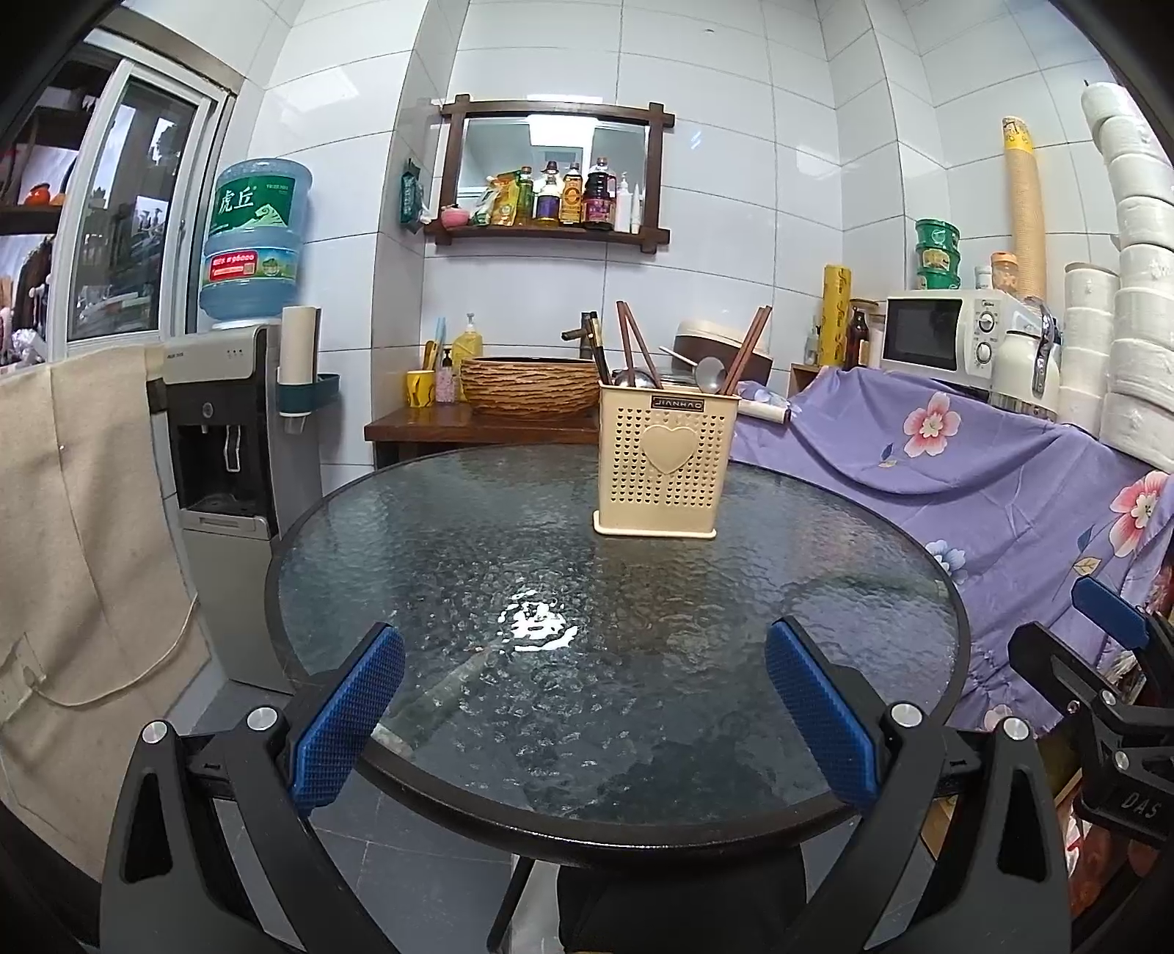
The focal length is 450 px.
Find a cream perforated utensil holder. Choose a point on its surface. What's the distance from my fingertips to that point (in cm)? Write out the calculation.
Where the fingertips would meet: at (586, 610), depth ≈ 13.1 cm
Cream perforated utensil holder: at (662, 442), depth ≈ 44.2 cm
Forward = object depth - fingertip depth = 44.2 - 13.1 = 31.1 cm
Right of the fingertips ≈ 7.5 cm
Down from the fingertips ≈ -8.6 cm
Total distance = √(forward² + right² + down²) = √(31.1² + 7.5² + (-8.6)²) = 33.1 cm
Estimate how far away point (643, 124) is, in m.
1.145
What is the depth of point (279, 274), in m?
0.754
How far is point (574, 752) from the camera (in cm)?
21.0
